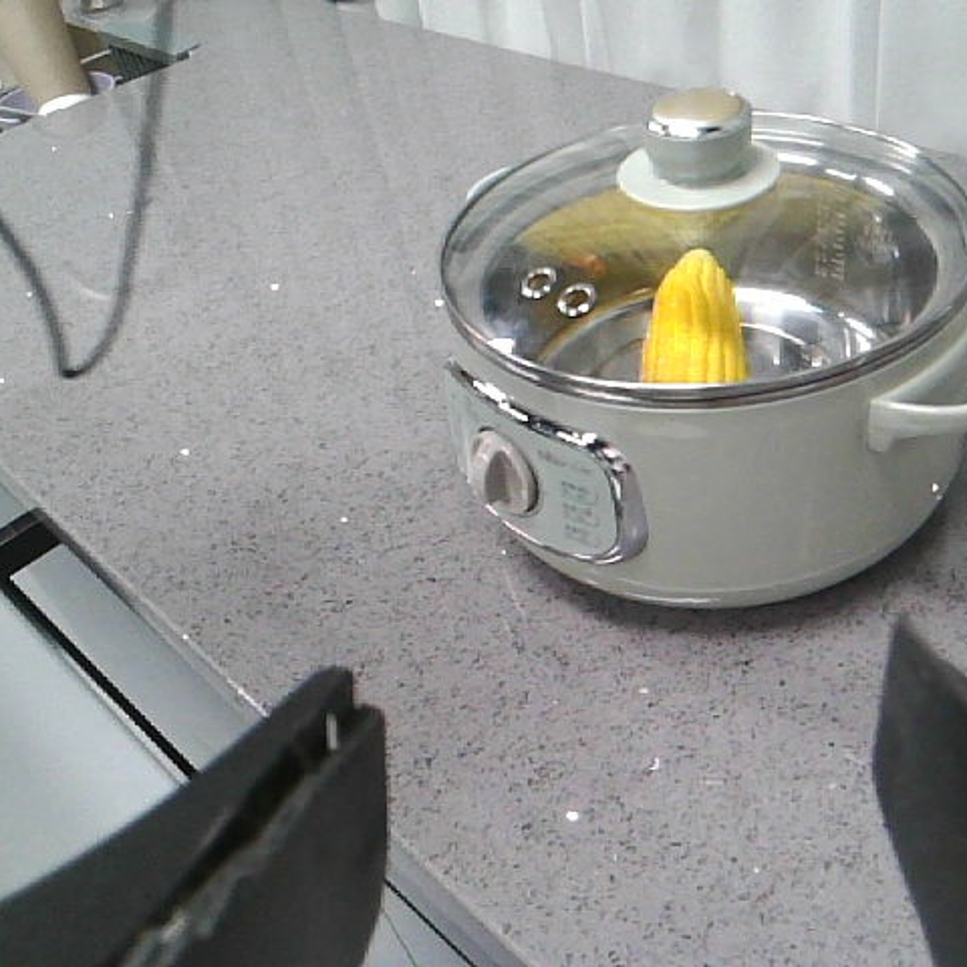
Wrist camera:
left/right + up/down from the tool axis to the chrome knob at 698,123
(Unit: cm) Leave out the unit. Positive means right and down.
[+3.3, -5.7]
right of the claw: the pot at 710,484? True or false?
true
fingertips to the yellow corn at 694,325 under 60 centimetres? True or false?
true
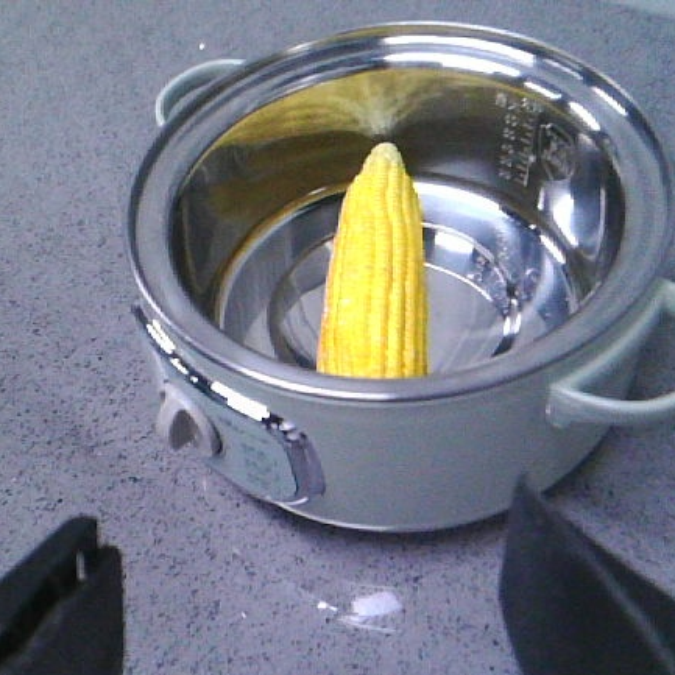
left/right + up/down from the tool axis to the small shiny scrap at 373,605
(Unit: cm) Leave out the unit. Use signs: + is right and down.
[+3.4, +16.9]
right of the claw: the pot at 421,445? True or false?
true
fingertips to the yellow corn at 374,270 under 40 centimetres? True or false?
true
